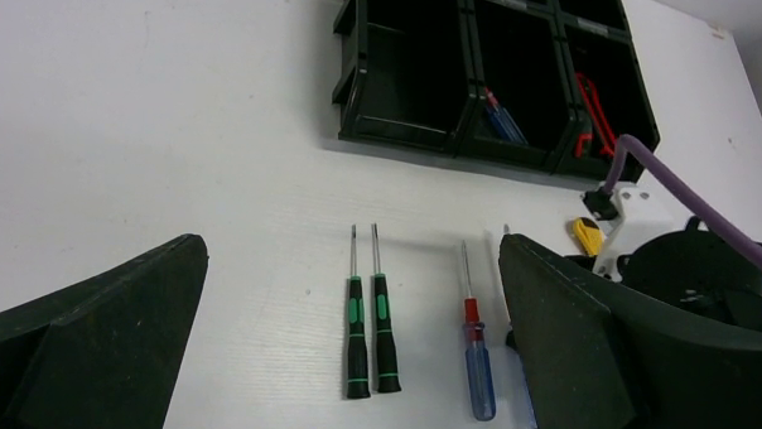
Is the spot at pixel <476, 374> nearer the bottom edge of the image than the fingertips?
Yes.
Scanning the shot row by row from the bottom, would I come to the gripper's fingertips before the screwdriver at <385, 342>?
No.
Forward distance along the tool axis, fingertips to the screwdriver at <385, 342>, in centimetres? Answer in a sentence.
Moving straight along its axis, the tool tip reaches the level of the screwdriver at <385, 342> after 7.7 cm.
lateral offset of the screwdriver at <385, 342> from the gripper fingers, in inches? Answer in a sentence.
The left-right offset of the screwdriver at <385, 342> with respect to the end effector is 0.7 in to the right.
